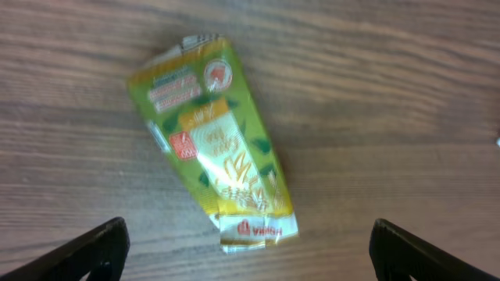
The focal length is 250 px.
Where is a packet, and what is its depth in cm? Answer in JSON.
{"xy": [188, 89], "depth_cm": 12.8}
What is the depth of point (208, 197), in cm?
15.0
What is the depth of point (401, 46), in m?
0.18
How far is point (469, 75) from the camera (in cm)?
19.5
